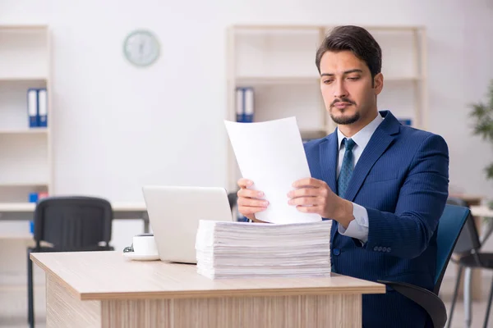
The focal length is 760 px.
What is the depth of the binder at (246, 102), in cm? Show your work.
Edges: (244, 87), (244, 122)
Actual span ≈ 30.3 cm
Span in the image = 122 − 87 = 35 px
Depth = focal length × actual span / span in the image = 760 × 30.3 / 35 = 657.9 cm
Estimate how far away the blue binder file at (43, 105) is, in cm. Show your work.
Edges: (42, 88), (42, 127)
Actual span ≈ 31.7 cm
Span in the image = 127 − 88 = 39 px
Depth = focal length × actual span / span in the image = 760 × 31.7 / 39 = 617.7 cm
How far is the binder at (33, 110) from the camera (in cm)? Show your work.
Edges: (32, 88), (33, 127)
Actual span ≈ 32.3 cm
Span in the image = √((33 − 32)² + (127 − 88)²) = 39 px
Depth = focal length × actual span / span in the image = 760 × 32.3 / 39 = 629.4 cm
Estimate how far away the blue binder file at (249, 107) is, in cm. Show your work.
Edges: (249, 87), (248, 122)
Actual span ≈ 30.0 cm
Span in the image = √((249 − 248)² + (122 − 87)²) = 35 px
Depth = focal length × actual span / span in the image = 760 × 30.0 / 35 = 651.4 cm
